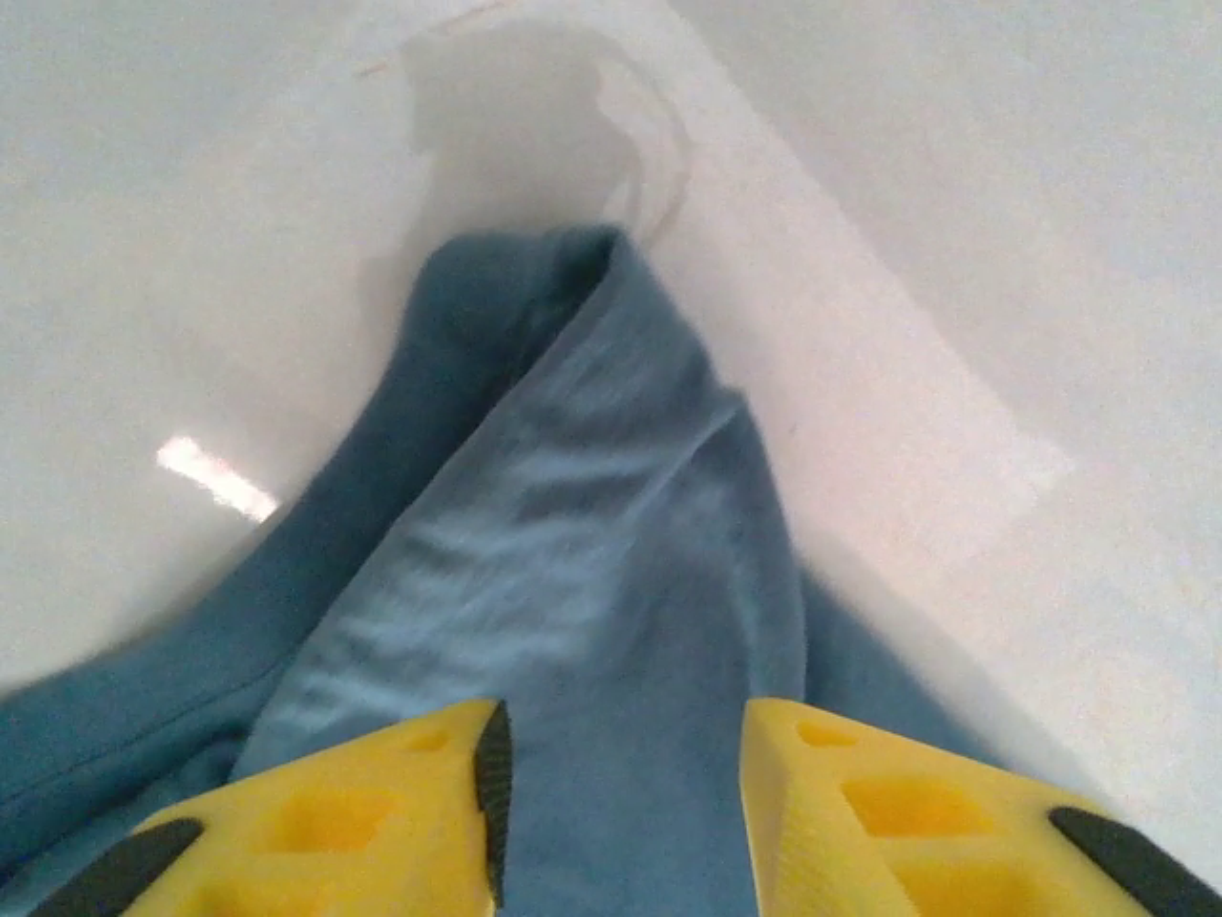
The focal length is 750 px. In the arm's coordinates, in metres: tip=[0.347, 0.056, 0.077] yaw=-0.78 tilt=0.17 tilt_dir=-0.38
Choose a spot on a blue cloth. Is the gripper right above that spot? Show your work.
Blue cloth: at (575, 554)
Spot straight below the gripper: (585, 574)
Offset right in the image ≈ -0.001 m
Offset up in the image ≈ 0.004 m
Image right, in the arm's axes = (cos(yaw), sin(yaw)) = (cos(-0.78), sin(-0.78)) = (0.711, -0.703)
Image up, in the arm's axes = (-sin(yaw), cos(yaw)) = (0.703, 0.711)
Move = offset right × image right + offset up × image up = -0.001 × (0.711, -0.703) + 0.004 × (0.703, 0.711) = (0.002, 0.004) m
Target = tip + move = (0.347, 0.056) + (0.002, 0.004) = (0.349, 0.060) m
Length of the move = √(0.002² + 0.004²) = 0.004 m
Lined up (within 0.02 m)? 0.004 < 0.02, so yes
